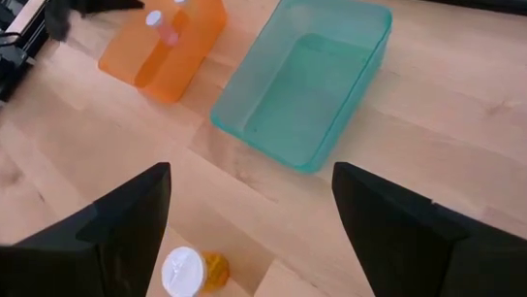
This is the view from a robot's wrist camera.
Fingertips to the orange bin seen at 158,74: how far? 13.4 inches.
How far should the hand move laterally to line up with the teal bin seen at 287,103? Right 2.4 inches.
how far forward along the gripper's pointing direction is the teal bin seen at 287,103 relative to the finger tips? 11.0 inches.
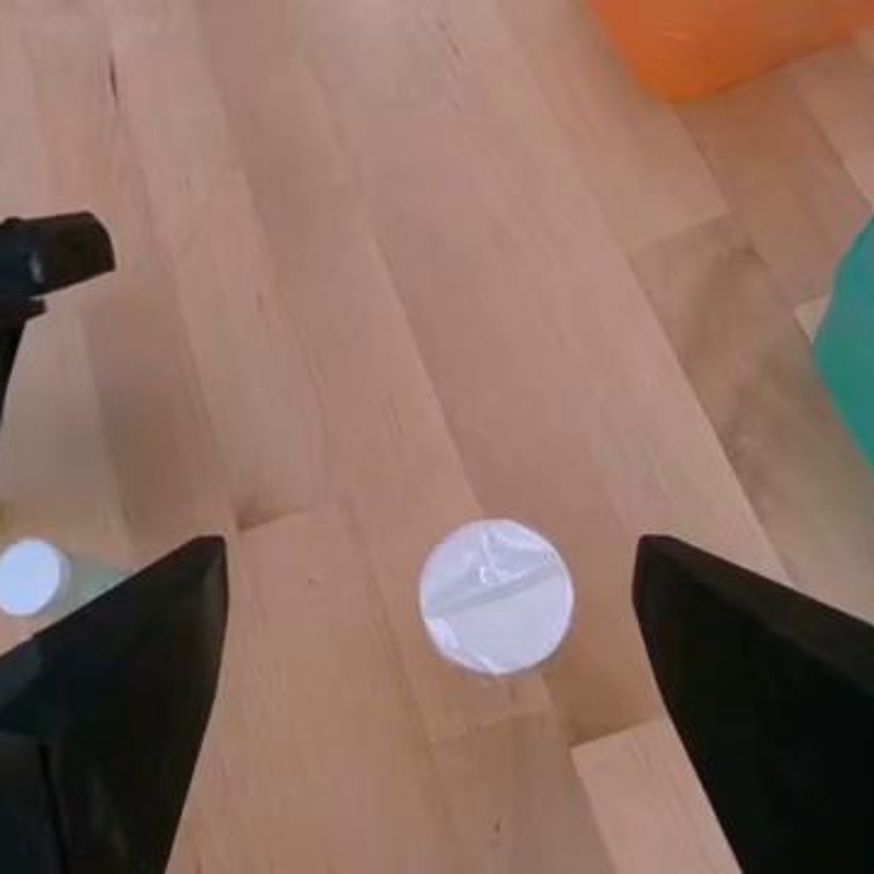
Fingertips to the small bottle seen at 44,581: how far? 8.0 inches.
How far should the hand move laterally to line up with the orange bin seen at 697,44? Right 4.9 inches.
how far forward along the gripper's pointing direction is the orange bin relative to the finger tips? 10.0 inches.
